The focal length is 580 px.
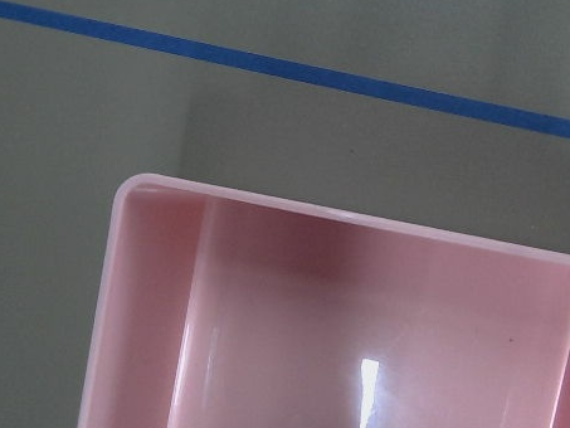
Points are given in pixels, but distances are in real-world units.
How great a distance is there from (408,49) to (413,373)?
0.19m

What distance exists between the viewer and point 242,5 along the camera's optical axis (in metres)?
0.34

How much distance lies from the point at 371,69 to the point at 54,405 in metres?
0.29

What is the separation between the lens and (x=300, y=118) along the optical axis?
339mm

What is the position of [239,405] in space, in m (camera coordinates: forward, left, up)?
(0.357, 0.027, -0.115)

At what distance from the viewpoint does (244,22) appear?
340 millimetres

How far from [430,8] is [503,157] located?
0.310 feet

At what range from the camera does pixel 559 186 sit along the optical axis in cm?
31.9

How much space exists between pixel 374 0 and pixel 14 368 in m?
0.32

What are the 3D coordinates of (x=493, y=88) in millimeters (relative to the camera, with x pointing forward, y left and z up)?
(320, -118, 71)

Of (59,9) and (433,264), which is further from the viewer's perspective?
(59,9)

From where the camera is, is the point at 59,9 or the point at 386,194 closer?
the point at 386,194

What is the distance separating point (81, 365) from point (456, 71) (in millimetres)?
290

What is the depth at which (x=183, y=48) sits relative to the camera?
0.35 metres

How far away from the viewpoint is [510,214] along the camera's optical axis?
0.32 meters

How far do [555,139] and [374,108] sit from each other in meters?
0.10

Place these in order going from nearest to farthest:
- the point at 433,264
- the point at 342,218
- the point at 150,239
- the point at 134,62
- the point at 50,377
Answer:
1. the point at 342,218
2. the point at 150,239
3. the point at 433,264
4. the point at 134,62
5. the point at 50,377

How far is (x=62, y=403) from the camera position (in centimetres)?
38.1

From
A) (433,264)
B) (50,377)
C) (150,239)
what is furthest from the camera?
(50,377)

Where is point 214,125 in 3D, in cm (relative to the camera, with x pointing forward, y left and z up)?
(34.8, 4.2, 5.3)

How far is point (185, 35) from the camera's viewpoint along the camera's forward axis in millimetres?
346

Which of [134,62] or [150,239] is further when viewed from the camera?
[134,62]

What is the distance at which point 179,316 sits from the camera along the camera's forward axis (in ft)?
1.13
